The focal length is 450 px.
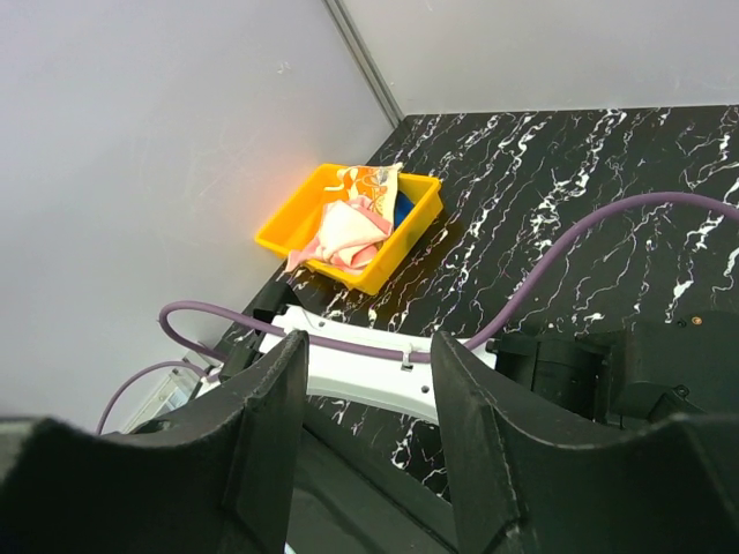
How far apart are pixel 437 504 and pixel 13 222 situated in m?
0.761

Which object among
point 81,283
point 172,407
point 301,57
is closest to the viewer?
point 81,283

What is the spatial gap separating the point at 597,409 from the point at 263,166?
0.853m

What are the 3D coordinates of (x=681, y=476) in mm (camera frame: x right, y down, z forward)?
(24, 15, 35)

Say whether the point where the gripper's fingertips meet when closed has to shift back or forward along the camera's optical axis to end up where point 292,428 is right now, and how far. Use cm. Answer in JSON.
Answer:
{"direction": "back", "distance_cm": 2.9}

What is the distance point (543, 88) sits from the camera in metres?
0.845

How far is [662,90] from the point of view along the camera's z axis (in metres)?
0.718

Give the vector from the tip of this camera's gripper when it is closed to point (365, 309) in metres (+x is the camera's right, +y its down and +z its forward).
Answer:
(-0.013, 0.028, 0.628)

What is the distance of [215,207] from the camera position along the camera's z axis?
36.39 inches

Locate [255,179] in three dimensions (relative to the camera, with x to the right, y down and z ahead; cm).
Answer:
(-25.3, -21.9, 96.6)

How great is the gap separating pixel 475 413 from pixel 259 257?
972 millimetres

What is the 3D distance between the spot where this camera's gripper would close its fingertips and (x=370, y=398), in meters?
0.191

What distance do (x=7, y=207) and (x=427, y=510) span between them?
765 mm

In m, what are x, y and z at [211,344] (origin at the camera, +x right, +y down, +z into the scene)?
(-0.357, 0.137, 0.992)

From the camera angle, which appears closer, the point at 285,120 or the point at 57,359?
the point at 57,359

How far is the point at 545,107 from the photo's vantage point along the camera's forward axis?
0.880 meters

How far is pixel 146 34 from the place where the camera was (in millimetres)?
766

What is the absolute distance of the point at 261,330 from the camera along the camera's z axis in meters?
0.373

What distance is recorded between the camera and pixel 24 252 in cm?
73.1

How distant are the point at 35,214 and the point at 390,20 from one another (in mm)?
754

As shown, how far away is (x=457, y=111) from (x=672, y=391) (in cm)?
93.2

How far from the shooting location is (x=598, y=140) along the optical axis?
0.757 meters

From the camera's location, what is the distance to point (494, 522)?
7.5 cm

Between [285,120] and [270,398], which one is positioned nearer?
[270,398]

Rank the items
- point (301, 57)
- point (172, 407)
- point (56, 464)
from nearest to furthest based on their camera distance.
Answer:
point (56, 464) < point (172, 407) < point (301, 57)

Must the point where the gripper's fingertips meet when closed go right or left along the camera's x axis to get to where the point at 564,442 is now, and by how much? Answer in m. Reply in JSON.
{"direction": "right", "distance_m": 0.027}

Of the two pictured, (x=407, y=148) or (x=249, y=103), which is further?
(x=407, y=148)
